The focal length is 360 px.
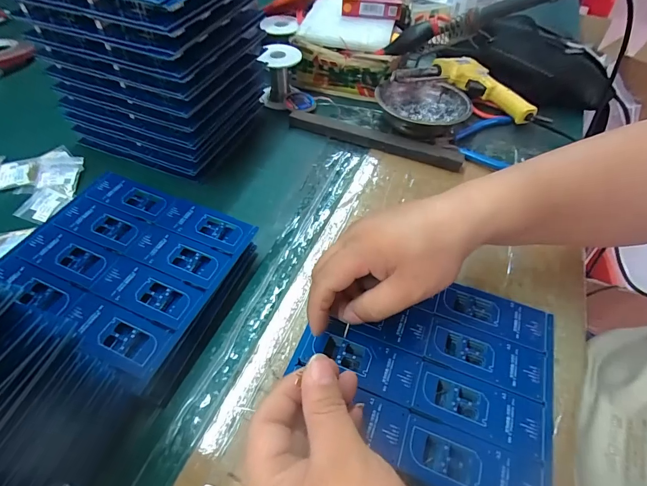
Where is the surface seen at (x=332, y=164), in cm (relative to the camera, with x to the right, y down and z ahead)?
(1.2, -10.0, 46.3)

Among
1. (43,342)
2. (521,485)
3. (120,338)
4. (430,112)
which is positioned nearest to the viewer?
(43,342)

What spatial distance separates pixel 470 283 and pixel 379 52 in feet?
1.139

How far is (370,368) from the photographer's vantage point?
28.2 centimetres

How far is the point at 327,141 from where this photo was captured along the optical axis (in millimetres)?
492

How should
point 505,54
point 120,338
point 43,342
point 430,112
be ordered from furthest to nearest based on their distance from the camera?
point 505,54, point 430,112, point 120,338, point 43,342

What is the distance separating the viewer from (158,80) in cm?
34.8

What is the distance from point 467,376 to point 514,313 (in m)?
0.076

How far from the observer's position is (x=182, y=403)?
285 millimetres

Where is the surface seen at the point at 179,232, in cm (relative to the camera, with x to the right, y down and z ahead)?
(-13.8, -1.0, 34.9)

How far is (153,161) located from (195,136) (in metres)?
0.078

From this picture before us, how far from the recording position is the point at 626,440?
0.239 metres

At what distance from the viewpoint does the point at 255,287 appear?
1.150ft

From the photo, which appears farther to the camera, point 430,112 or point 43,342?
point 430,112

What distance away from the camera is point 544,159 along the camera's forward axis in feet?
0.949

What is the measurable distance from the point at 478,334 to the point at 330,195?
0.218 meters

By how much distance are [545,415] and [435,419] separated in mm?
81

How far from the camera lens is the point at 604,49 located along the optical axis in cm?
151.0

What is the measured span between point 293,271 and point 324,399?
0.580 ft

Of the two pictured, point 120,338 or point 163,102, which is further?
point 163,102

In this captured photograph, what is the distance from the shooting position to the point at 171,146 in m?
0.405

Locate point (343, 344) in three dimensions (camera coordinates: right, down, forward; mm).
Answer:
(17, 82, 294)
